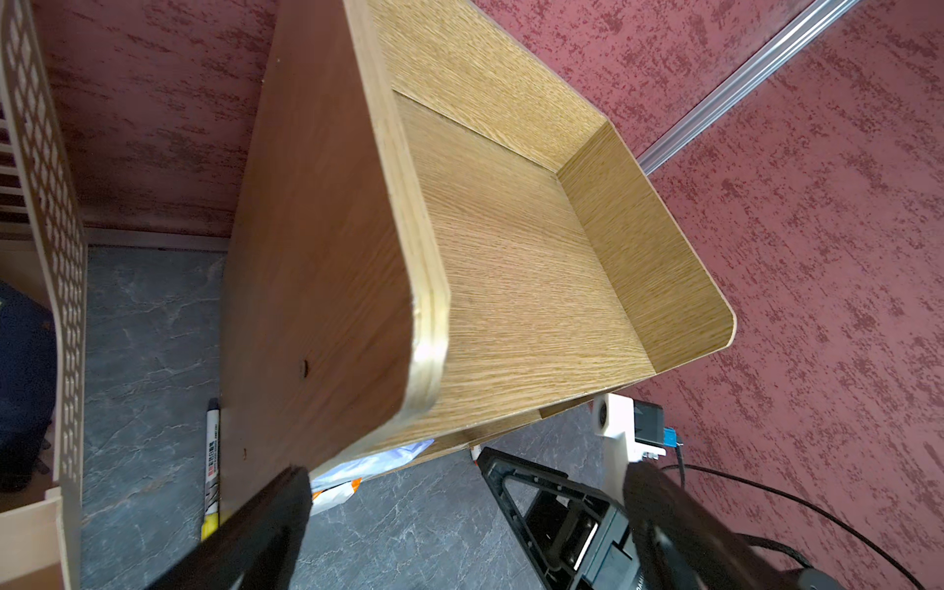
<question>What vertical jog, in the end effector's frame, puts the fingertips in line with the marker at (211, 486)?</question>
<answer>21.9cm down</answer>
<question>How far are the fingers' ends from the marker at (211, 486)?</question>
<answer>approximately 36.7cm</answer>
